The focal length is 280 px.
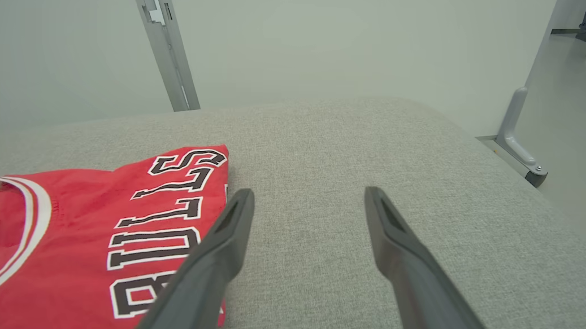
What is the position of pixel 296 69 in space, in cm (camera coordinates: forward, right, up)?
(76.4, 1.1, 25.7)

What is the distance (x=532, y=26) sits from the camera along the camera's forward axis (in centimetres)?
73.8

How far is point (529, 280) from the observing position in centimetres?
18.8

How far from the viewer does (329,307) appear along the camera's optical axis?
0.594 ft

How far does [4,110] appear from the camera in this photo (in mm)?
745

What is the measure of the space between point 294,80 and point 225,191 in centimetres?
59.9

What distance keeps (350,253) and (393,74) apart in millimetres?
706

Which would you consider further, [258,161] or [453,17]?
[453,17]

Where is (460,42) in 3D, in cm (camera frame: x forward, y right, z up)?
(75.4, 45.8, 33.6)

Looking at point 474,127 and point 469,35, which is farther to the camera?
point 474,127

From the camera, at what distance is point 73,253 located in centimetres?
18.8

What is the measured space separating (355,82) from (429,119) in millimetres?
419

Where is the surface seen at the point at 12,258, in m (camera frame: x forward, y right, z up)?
(0.195, -0.205, -0.068)

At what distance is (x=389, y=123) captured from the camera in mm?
393

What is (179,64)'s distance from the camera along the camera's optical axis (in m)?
0.732

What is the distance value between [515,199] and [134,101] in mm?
846

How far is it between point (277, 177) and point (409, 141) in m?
0.177

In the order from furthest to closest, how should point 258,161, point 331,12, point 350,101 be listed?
point 331,12 → point 350,101 → point 258,161

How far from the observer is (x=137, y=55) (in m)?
0.702

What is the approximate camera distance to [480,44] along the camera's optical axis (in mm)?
759

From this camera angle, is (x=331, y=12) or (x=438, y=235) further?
(x=331, y=12)

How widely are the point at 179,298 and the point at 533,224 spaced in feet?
0.950

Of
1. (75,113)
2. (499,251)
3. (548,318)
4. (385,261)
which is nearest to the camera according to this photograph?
(385,261)
